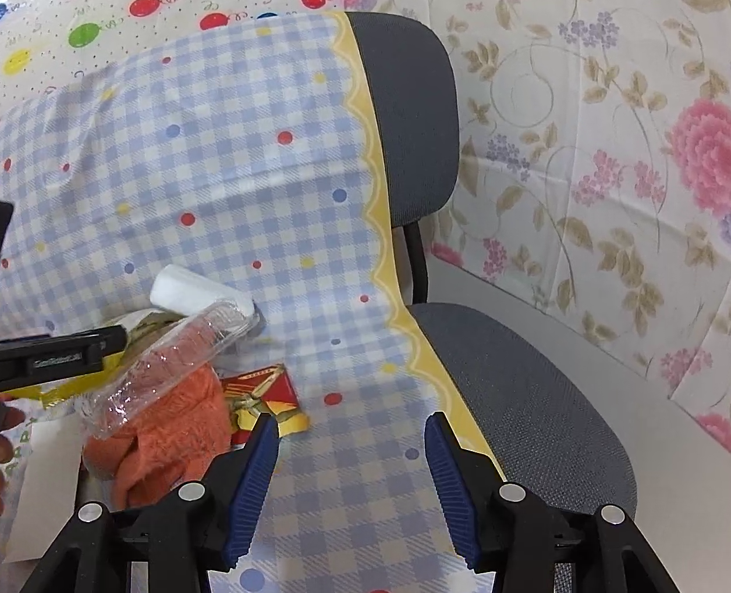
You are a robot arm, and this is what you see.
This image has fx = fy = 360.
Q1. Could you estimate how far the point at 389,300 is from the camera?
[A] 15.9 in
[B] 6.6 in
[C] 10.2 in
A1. [A] 15.9 in

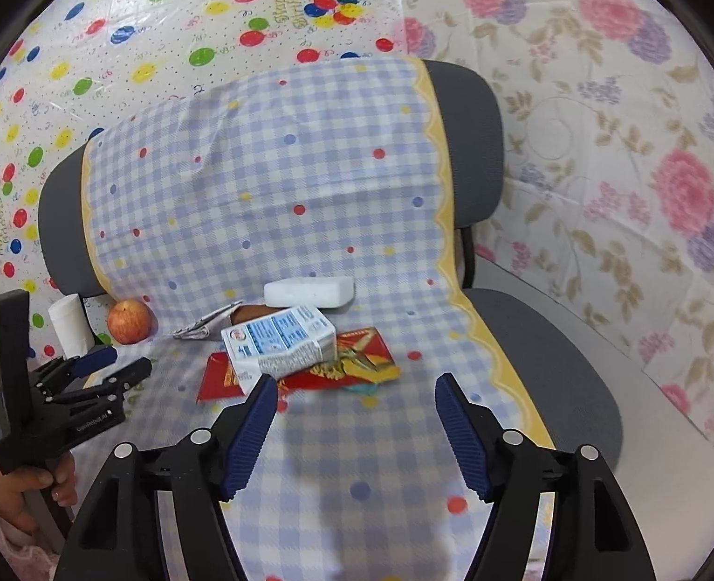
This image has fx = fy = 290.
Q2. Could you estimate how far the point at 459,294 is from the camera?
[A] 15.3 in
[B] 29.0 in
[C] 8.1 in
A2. [A] 15.3 in

